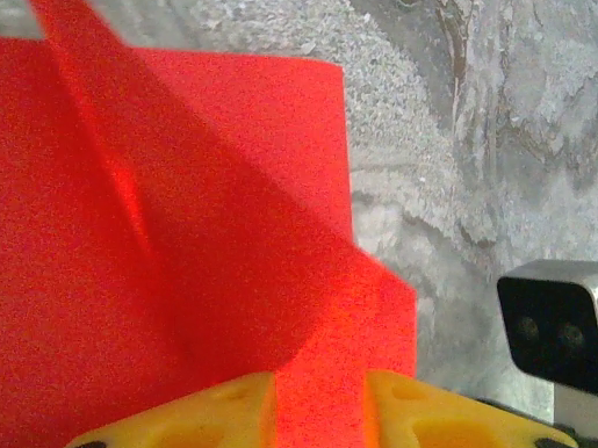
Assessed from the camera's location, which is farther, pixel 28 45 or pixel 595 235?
pixel 595 235

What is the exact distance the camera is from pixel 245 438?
65 millimetres

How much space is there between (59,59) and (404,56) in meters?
0.110

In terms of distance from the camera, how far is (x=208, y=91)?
99 millimetres

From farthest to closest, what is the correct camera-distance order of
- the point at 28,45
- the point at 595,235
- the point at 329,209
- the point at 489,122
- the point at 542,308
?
the point at 595,235 > the point at 489,122 > the point at 542,308 > the point at 329,209 > the point at 28,45

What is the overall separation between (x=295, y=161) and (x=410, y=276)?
0.068 metres

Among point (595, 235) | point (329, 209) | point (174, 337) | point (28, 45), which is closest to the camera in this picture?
point (28, 45)

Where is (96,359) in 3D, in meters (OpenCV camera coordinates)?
(-0.037, 0.025, 0.085)

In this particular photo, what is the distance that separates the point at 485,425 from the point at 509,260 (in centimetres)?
17.5

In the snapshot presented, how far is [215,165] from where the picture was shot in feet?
0.325

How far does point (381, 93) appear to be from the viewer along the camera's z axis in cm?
14.4

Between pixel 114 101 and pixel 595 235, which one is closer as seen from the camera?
pixel 114 101

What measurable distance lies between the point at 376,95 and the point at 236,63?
5.5cm

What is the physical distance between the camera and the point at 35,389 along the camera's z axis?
7.7cm

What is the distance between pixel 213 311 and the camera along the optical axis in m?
0.103

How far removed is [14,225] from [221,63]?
0.053 metres

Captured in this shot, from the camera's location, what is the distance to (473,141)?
0.626ft

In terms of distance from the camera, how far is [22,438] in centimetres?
7.6

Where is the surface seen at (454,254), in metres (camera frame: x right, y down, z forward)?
(0.063, 0.012, 0.182)

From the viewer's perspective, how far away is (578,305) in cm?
14.9

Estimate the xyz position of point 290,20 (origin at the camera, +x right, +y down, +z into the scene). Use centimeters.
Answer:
(-0.2, -5.2, 11.6)

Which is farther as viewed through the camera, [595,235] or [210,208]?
[595,235]

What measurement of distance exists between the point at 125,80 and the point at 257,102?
0.032 m
